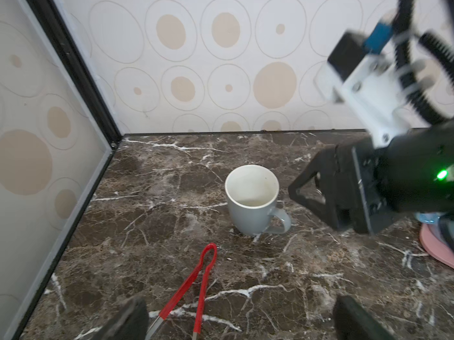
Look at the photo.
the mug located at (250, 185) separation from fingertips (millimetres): 279
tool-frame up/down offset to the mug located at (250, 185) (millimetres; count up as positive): -76
